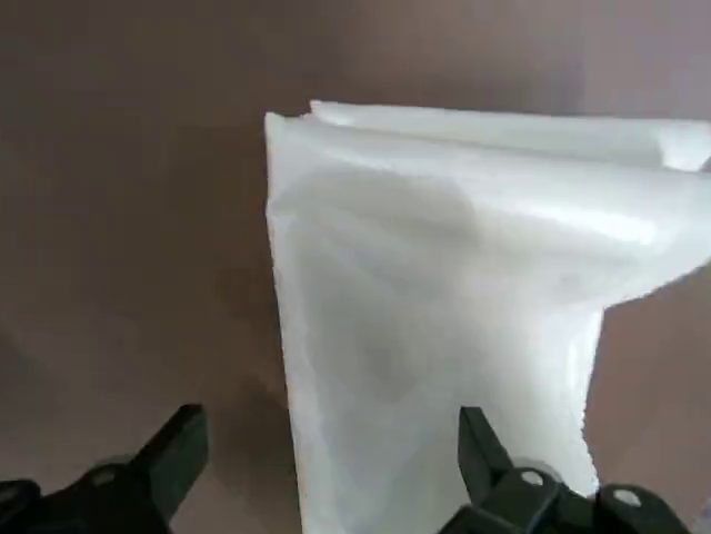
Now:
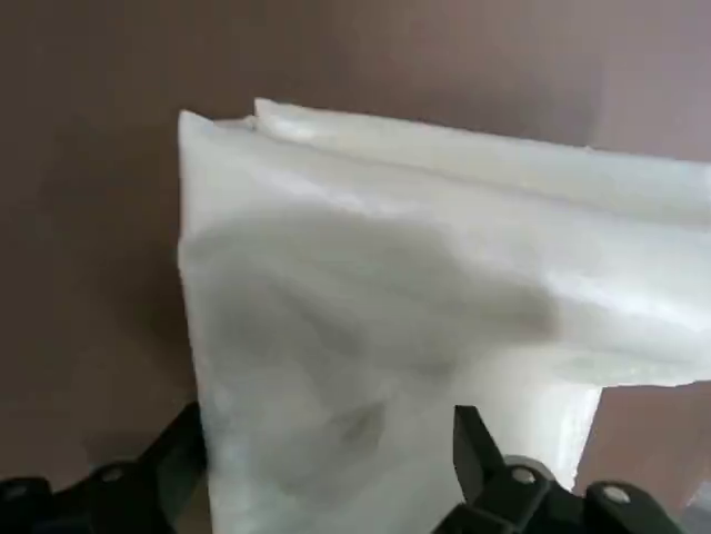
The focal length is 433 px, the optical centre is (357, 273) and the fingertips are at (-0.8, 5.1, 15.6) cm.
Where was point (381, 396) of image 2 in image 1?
[419, 330]
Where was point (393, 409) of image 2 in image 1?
[429, 344]
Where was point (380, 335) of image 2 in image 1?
[418, 272]
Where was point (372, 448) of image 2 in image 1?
[414, 382]
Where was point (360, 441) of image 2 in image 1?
[404, 372]
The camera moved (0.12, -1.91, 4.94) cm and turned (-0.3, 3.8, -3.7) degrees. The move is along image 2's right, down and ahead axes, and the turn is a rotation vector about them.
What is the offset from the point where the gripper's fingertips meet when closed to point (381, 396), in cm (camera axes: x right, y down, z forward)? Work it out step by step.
Match in image 1: (419, 330)
Lens distortion: small
With the camera's turn undone = (419, 330) rotated by (0.3, -3.8, 3.7) degrees = (386, 330)
Parallax in y = 330 − 396 = -66 px
Pixels from centre = 330 − 273 = 57 px
Depth = (focal length × move down − pixels from centre × move ahead) / parallax = (433 × (-1.91) − 57 × 4.94) / (-66) = (-827.03 − 281.58) / (-66) = -1108.61 / (-66) = 16.8 cm
Right of the camera = (x − centre x) × depth / focal length = (381 − 357) × 16.8 / 433 = 0.9 cm
Down from the camera = (y − centre y) × depth / focal length = (396 − 273) × 16.8 / 433 = 4.8 cm
From the fingertips = (right, down, depth) − fingertips = (0.9, 4.8, 16.8) − (-0.8, 5.1, 15.6) = (1.7, -0.3, 1.2) cm
Is that point where the fingertips would close? maybe
